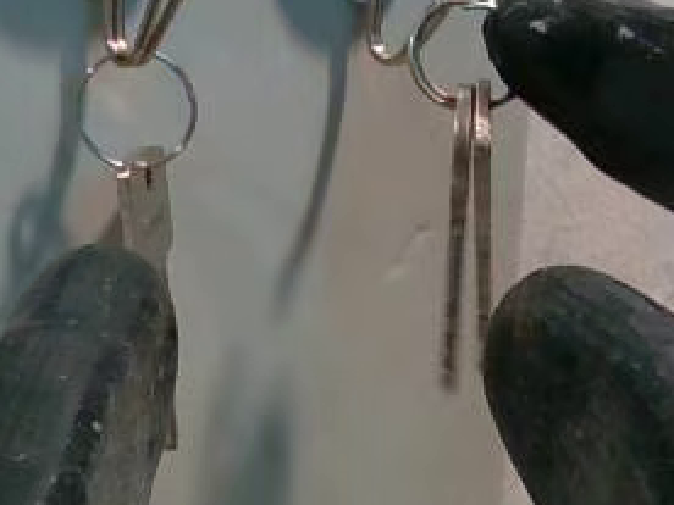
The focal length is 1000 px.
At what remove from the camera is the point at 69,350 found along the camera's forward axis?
7.5 cm

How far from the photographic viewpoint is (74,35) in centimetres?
16.3

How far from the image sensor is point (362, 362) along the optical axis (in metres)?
0.228

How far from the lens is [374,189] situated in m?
0.220

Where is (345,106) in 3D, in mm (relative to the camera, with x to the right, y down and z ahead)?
(2, -31, 209)

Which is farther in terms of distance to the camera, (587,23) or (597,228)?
(597,228)

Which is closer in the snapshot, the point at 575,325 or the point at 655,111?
the point at 575,325

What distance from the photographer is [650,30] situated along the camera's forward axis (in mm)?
160

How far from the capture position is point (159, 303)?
94mm

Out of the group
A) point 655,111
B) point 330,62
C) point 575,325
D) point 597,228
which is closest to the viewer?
point 575,325

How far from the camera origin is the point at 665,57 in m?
0.158

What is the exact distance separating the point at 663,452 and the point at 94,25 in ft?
0.411

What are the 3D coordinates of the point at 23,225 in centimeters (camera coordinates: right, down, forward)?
(-5.3, -0.5, 16.4)

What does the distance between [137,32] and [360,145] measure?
7.0cm

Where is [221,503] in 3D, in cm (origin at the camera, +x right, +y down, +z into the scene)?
(-2.4, 5.2, 20.7)

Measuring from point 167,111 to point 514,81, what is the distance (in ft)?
0.203

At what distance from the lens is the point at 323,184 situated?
0.209 meters

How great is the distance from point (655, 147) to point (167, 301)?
0.318ft

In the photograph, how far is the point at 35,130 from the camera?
6.36 inches

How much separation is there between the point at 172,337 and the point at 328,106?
117 millimetres

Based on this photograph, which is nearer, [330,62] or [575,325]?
[575,325]

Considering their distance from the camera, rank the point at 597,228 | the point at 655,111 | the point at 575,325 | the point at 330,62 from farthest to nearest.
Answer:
1. the point at 597,228
2. the point at 330,62
3. the point at 655,111
4. the point at 575,325

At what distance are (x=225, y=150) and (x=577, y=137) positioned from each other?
0.065 metres
